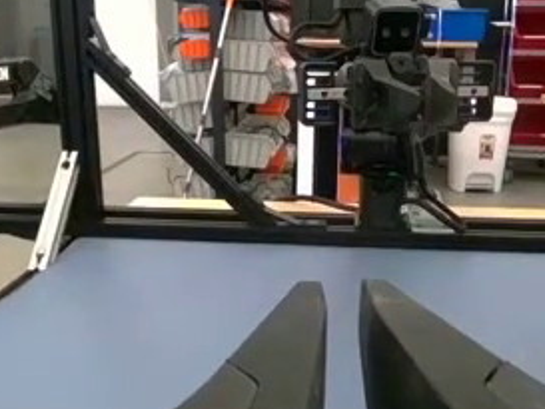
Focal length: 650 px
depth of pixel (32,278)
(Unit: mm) Its depth is about 664 mm.
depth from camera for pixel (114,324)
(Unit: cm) Approximately 56.3 cm.
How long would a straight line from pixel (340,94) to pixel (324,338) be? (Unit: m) Around 0.504 m, point to point.
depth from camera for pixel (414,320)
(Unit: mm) I'd say 88 mm.
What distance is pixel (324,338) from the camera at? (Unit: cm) About 8.7 cm from the camera.
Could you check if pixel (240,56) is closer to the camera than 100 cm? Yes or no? no
